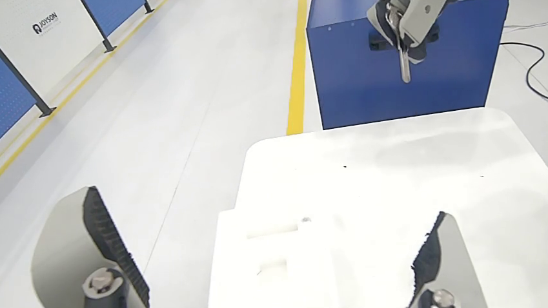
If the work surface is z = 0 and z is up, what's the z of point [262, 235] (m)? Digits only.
0.029
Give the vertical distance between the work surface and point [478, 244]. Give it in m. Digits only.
0.000
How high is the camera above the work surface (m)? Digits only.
0.458
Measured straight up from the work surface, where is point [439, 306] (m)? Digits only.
0.370
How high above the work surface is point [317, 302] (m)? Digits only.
0.035
